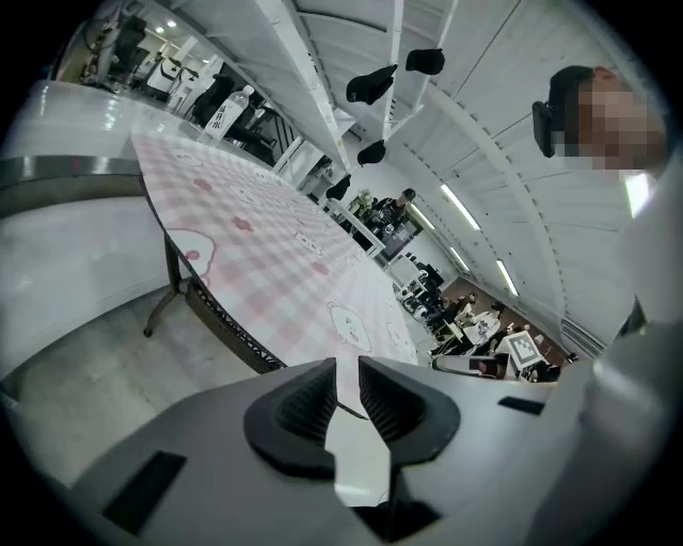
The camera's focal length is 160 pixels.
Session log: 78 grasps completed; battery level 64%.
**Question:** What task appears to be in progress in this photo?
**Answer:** A gripper appears to be held or moved beside a covered table, although no object is clearly being grasped.

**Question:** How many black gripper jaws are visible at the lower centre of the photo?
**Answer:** Two black gripper jaws are visible.

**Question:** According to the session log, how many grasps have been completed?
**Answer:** The session log states that 78 grasps have been completed.

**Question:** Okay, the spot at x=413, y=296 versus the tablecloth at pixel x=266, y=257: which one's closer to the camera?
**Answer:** the tablecloth at pixel x=266, y=257

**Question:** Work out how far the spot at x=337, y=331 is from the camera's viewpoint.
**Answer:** 7.7 inches

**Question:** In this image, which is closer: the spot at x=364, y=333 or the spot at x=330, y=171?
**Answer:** the spot at x=364, y=333

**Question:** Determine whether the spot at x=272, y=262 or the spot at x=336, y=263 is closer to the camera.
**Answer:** the spot at x=272, y=262

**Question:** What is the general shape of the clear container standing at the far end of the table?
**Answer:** Roughly cylindrical, with a narrower top

